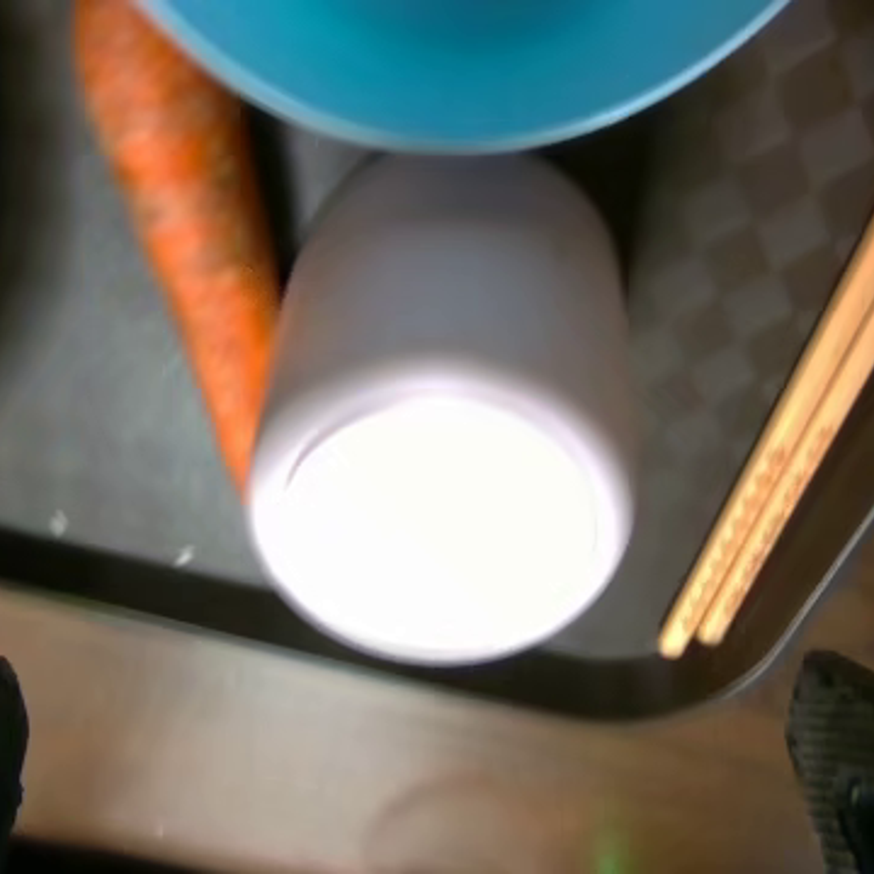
To put the carrot at the image centre by turning the camera, should the camera turn right or left?
Answer:
Left.
In the camera image, which way does the gripper travel when it goes straight from the light-blue cup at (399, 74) over to the carrot: right or left?
Answer:
Left.
